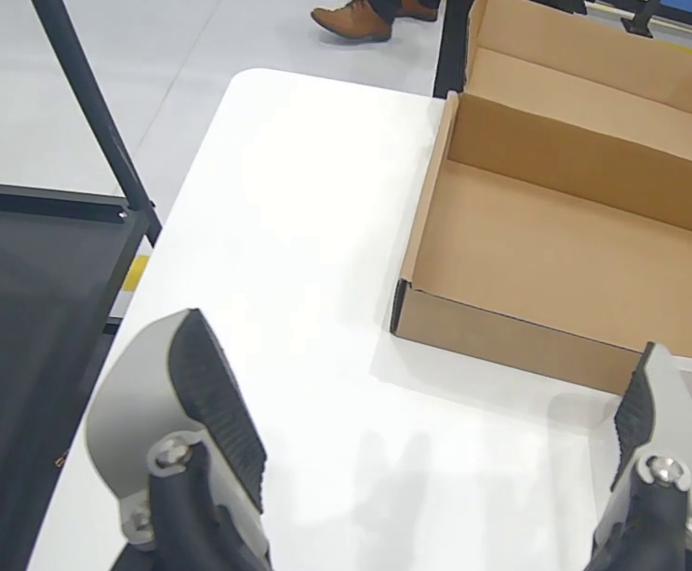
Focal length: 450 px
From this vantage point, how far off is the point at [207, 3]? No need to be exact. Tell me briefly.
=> About 1.66 m from the camera.
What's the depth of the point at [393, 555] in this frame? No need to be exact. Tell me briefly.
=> 0.24 m.
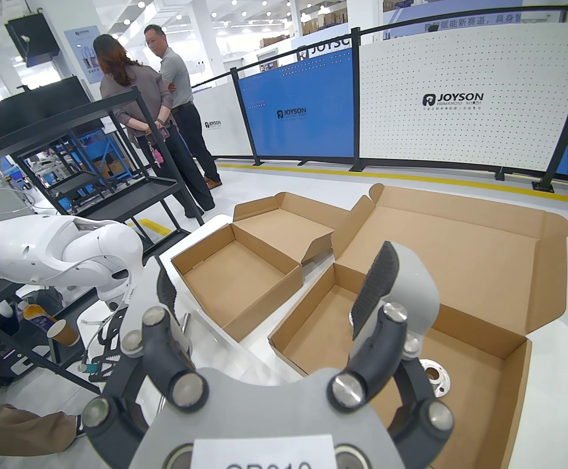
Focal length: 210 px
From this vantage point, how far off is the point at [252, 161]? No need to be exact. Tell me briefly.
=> About 3.12 m from the camera.
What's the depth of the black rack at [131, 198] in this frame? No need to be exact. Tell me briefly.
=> 0.79 m.
